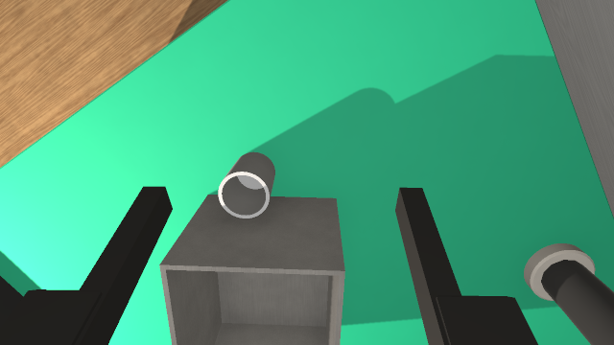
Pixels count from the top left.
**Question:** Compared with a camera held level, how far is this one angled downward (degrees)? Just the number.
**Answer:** 69

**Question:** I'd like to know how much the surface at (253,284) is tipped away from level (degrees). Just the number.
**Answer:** 0

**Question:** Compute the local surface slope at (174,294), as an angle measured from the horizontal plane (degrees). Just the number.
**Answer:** 88

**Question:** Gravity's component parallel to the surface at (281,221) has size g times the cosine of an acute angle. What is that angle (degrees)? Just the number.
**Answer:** 0

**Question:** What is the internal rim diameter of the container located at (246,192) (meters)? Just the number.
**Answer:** 0.051

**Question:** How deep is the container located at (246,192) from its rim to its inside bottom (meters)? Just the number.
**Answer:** 0.073

